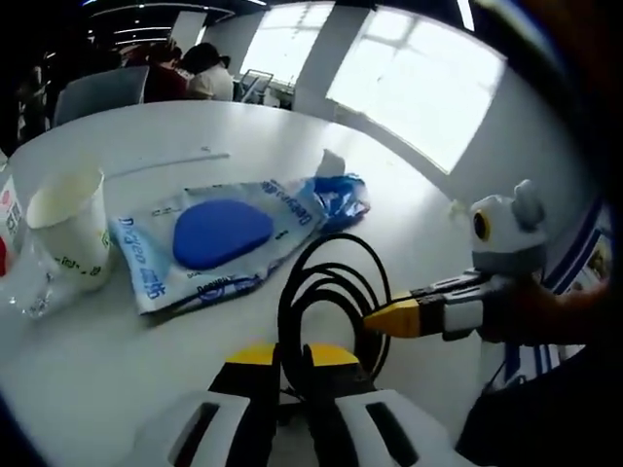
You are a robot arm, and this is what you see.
| farther object (the spot at (x=180, y=262) | the spot at (x=364, y=394)) | the spot at (x=180, y=262) |
| direct distance the spot at (x=180, y=262)–the pouch at (x=218, y=243) | 4.0 centimetres |
| the pouch at (x=218, y=243) distance from viewpoint | 17.9 centimetres |
| camera-nearest of the spot at (x=224, y=173) and the spot at (x=240, y=286) | the spot at (x=240, y=286) |
| distance between the spot at (x=359, y=373) and the spot at (x=240, y=286) | 12.3 centimetres |
| the spot at (x=154, y=227) distance from lens | 17.0 centimetres |
